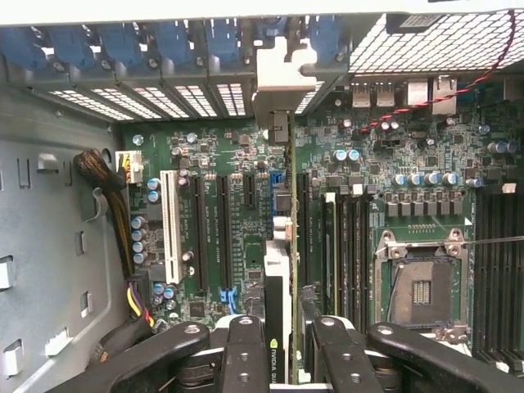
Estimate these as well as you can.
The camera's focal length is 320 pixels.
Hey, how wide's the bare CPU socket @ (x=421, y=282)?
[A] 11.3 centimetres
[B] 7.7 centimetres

[B] 7.7 centimetres

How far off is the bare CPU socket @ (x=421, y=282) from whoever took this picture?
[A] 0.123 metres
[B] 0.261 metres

[B] 0.261 metres

